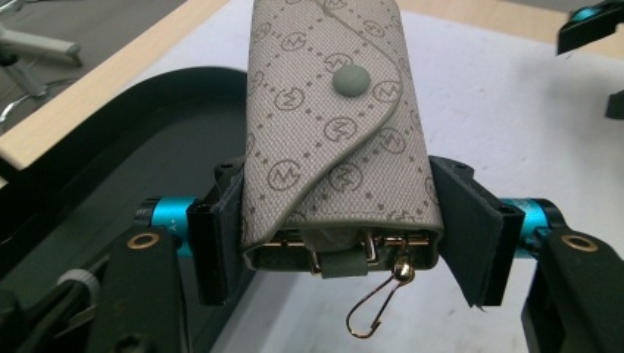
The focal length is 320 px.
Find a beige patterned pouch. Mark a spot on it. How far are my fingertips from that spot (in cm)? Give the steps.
Where the fingertips would meet: at (339, 197), depth ≈ 11.4 cm
Beige patterned pouch: at (340, 202), depth ≈ 7.4 cm
Ahead = object depth - fingertip depth = 7.4 - 11.4 = -4.0 cm
Right of the fingertips ≈ -0.3 cm
Down from the fingertips ≈ -0.2 cm
Total distance = √(ahead² + right² + down²) = √((-4.0)² + (-0.3)² + (-0.2)²) = 4.0 cm
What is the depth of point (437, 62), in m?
0.308
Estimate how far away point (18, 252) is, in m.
0.195
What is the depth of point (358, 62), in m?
0.088
